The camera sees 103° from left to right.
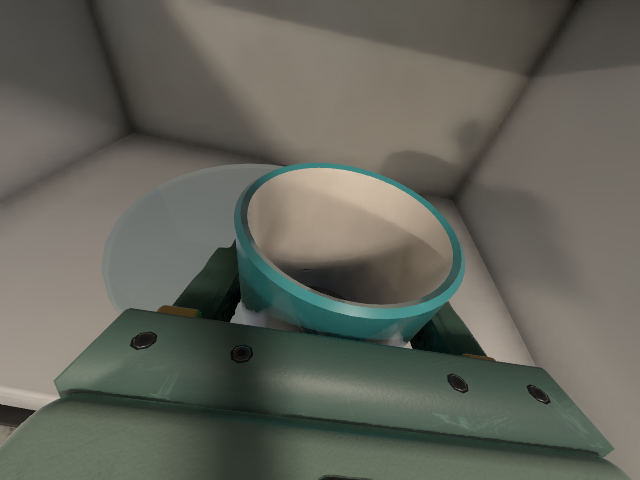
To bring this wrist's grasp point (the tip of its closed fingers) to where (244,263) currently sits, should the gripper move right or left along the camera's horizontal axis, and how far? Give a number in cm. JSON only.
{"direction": "left", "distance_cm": 2.6}

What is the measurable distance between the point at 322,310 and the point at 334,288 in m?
0.11

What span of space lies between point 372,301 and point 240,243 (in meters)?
0.10

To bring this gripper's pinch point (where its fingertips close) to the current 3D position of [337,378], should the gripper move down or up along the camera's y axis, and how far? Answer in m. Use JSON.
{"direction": "down", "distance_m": 0.022}

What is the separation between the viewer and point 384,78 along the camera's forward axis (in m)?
0.30

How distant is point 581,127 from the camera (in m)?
0.22

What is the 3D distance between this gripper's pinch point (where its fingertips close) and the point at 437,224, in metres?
0.07

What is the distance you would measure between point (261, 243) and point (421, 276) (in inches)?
2.79

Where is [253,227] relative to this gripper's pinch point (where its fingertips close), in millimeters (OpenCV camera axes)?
(-30, -13, -54)

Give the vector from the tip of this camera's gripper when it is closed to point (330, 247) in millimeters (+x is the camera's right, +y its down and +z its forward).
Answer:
(2, -4, -4)

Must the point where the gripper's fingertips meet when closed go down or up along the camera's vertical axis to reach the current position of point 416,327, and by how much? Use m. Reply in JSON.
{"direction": "down", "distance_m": 0.017}

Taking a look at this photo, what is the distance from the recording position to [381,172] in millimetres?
386

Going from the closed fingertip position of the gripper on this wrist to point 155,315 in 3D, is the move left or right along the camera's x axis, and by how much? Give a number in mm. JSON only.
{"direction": "left", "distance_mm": 43}

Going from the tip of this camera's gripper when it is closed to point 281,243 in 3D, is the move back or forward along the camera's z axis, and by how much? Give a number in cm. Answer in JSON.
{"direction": "back", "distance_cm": 2.0}

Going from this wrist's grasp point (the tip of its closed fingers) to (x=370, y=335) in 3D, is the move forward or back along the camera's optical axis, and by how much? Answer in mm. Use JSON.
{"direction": "back", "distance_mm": 85}

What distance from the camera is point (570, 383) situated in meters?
0.18

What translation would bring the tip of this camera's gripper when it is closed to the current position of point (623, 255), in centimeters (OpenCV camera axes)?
(20.0, 0.2, 1.7)

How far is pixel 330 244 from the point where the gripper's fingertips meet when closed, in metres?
0.008

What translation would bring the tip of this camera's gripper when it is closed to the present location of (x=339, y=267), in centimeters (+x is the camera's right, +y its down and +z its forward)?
(0.8, 0.9, 0.4)

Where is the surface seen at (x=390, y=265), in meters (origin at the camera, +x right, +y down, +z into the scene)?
(0.036, 0.013, 0.130)
